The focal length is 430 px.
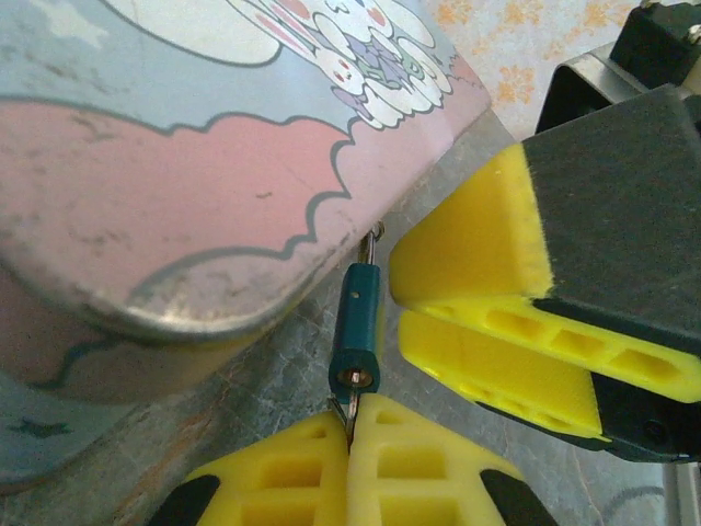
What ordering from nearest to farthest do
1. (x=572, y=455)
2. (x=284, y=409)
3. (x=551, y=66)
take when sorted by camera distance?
(x=284, y=409), (x=572, y=455), (x=551, y=66)

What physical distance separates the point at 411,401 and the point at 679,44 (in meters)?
0.14

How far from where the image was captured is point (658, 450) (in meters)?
0.12

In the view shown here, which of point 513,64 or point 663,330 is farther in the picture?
point 513,64

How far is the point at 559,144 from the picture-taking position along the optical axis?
3.31 inches

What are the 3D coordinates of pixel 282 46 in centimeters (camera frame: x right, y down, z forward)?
(-1.1, -3.7, 7.4)

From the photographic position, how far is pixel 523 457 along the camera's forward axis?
18.7 centimetres

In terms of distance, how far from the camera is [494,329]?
89mm

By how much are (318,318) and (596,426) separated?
0.292 ft

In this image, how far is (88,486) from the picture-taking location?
83mm

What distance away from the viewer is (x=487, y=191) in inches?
3.40

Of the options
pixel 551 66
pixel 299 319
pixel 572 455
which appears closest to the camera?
pixel 299 319

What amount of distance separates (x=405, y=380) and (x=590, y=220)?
10.3 centimetres

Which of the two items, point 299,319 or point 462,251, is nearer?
point 462,251

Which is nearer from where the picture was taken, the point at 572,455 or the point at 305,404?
the point at 305,404

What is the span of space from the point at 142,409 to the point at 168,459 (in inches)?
0.49

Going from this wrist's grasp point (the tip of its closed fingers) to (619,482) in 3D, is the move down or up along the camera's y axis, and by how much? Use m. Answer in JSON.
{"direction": "down", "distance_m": 0.086}

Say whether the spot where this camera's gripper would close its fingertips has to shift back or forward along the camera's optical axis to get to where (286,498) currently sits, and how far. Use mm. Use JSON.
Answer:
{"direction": "back", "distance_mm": 35}

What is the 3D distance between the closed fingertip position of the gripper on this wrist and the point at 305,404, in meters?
0.04

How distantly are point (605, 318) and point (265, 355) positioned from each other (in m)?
0.09

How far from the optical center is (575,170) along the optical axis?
3.16 inches

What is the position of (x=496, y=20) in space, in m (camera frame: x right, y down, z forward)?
(0.200, -0.322, 0.564)

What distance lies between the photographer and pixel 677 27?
5.29 inches

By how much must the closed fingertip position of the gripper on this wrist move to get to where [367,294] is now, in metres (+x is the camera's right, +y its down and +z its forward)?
(0.004, -0.028, 0.001)

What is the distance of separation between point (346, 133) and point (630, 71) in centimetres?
11.5

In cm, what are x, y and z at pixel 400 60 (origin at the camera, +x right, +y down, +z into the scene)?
(1.4, -5.2, 11.0)

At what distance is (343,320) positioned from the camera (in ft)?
0.30
